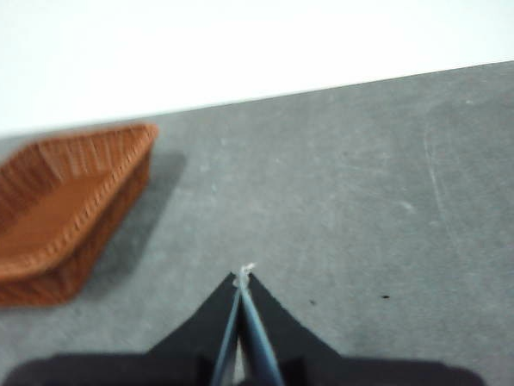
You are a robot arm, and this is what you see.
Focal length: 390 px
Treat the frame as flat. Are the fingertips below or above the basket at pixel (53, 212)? below
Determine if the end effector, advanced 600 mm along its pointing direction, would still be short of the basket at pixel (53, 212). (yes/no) no
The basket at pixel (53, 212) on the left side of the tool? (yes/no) yes
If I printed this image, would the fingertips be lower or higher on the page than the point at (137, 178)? lower
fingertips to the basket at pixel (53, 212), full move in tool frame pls left by 231 mm; down by 107 mm; forward by 323 mm
